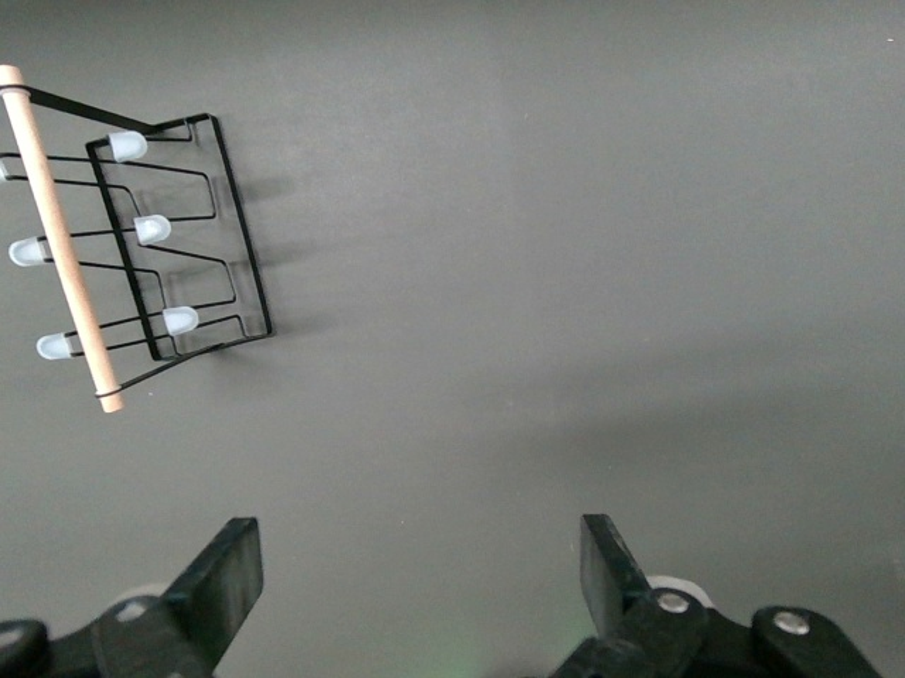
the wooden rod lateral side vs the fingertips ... left
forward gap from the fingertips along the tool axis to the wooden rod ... 248 mm
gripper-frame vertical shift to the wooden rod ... up 43 mm
